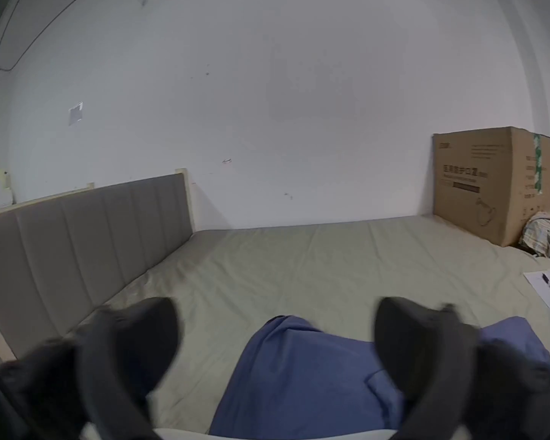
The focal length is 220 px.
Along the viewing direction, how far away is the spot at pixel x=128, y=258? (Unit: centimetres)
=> 67.1
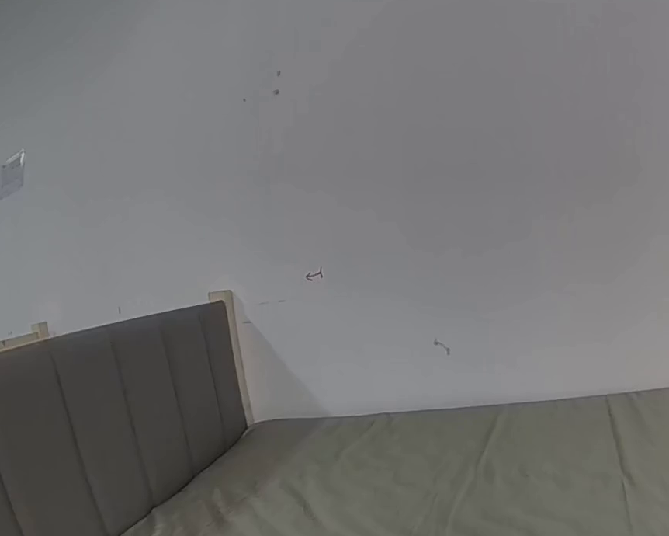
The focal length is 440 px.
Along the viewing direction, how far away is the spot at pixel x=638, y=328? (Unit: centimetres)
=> 97.6
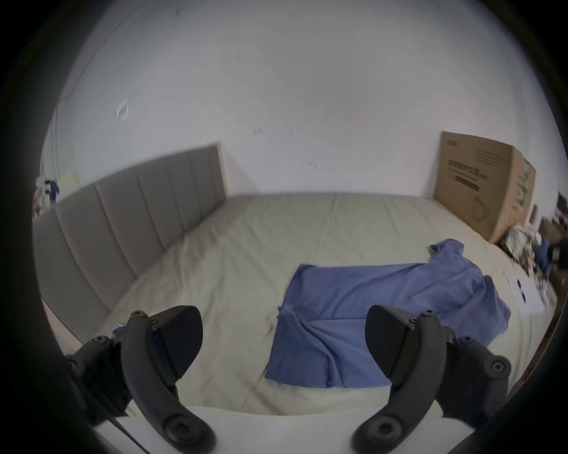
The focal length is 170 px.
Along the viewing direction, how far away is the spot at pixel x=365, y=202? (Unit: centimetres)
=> 83.4
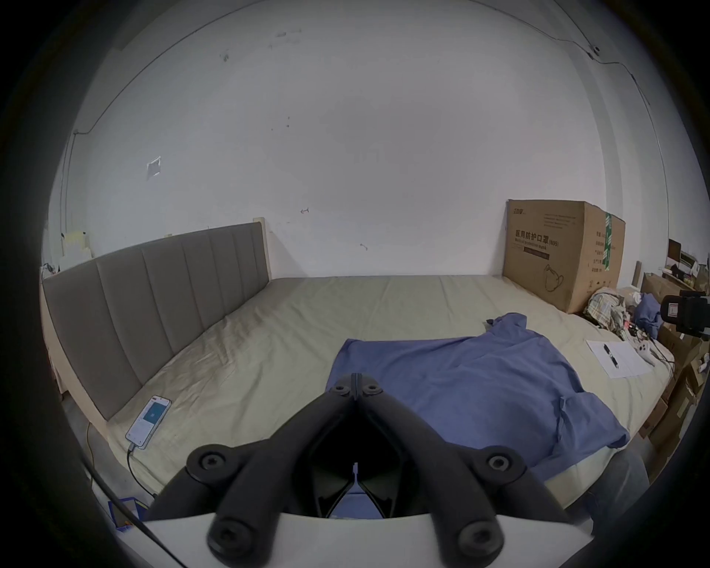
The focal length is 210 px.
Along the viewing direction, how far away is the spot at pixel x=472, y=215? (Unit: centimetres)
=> 108.1
